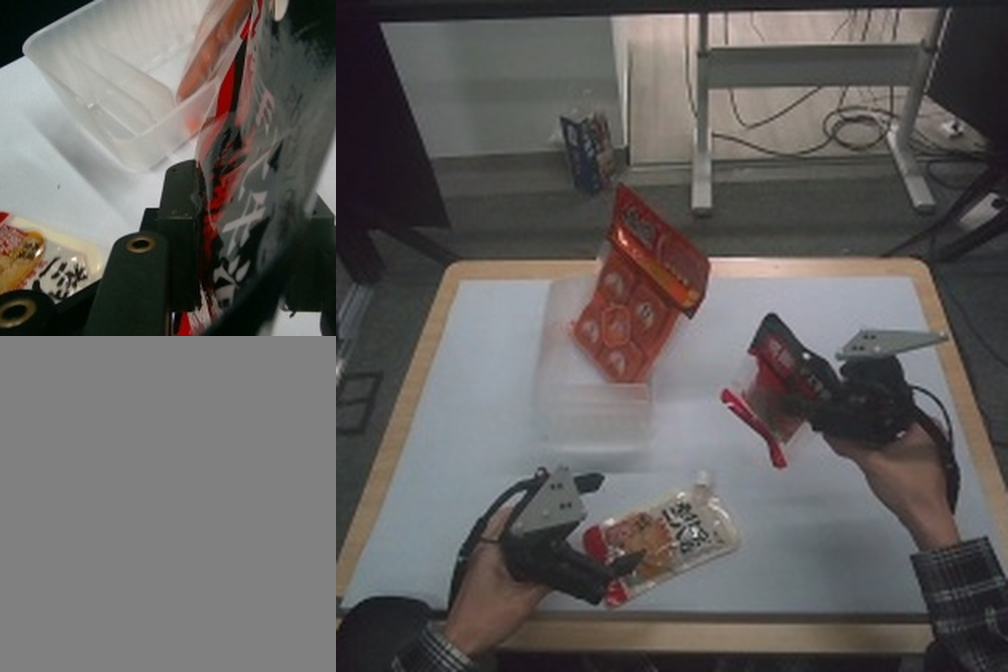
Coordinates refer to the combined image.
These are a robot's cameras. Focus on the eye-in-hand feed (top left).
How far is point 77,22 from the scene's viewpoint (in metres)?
0.34

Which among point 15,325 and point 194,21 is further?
point 194,21

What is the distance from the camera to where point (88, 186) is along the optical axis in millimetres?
318

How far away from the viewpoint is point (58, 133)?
376 millimetres

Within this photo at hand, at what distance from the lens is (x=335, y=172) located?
0.26 meters

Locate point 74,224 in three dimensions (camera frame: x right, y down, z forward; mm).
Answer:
(-77, 47, 296)

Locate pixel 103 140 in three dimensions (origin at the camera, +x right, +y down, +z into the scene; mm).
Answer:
(-57, -25, 317)

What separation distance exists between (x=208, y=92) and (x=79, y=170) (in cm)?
14.1

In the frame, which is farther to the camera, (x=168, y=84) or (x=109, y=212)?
(x=168, y=84)

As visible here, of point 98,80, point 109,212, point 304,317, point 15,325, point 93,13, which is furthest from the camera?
point 98,80

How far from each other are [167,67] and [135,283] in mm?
371

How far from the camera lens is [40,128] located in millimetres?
389

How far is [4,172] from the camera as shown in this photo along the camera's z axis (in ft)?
1.18

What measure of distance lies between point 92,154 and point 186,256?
0.28 meters

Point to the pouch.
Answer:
(269, 162)

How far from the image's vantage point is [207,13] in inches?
14.98

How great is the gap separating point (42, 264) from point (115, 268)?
0.22m

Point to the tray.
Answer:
[117,82]

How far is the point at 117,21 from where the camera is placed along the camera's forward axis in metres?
0.36
